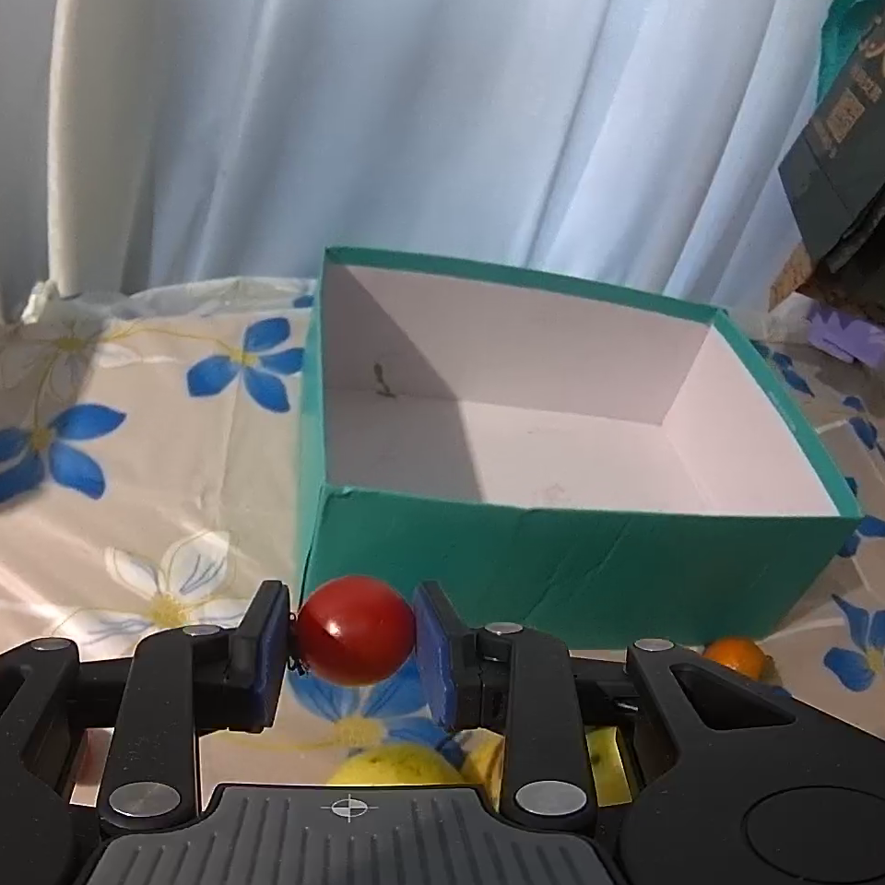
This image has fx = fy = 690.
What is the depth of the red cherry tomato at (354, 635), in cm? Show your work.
Real size ≈ 2.3 cm
Opposite edges: (354, 575), (354, 686)
Size in pixels = 686 - 575 = 111 px
Distance from the camera = focal length × real size / size in pixels = 690 × 2.3 / 111 = 14.3 cm
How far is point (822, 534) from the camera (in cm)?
29.3
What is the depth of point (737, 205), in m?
0.64
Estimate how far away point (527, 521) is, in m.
0.27
